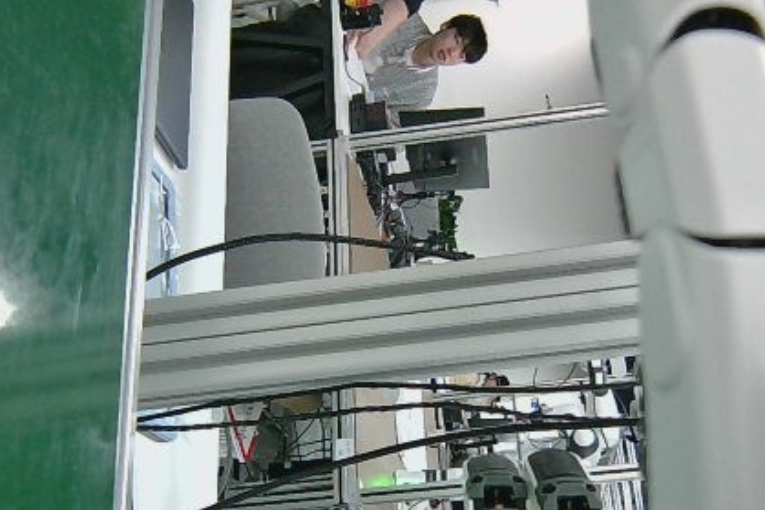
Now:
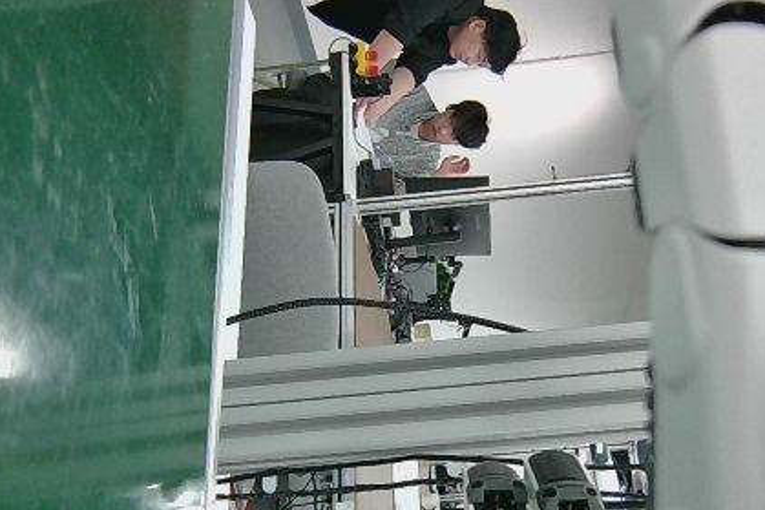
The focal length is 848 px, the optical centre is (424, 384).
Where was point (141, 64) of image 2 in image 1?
[33, 8]
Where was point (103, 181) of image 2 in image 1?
out of view
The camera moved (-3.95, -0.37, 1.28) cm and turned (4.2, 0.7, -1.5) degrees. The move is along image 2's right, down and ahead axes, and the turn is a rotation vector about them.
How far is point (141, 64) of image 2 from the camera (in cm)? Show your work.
Same point in image 1: (33, 8)
Lens distortion: small
Corrected for the turn = (33, 8) rotated by (-4.2, -0.7, 1.5) degrees = (41, 68)
Shift in x = 41 - 141 = -100 px
Pixels from centre = 41 - 424 = -383 px
Depth = (focal length · move right - pixels from centre · move ahead) / shift = (848 · (-3.95) - (-383) · 1.28) / (-100) = (-3349.6 - (-490.24)) / (-100) = -2859.36 / (-100) = 28.6 cm
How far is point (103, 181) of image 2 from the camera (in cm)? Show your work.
Same point in image 1: out of view, so can't triangulate
Depth by eye ≈ 24.3 cm
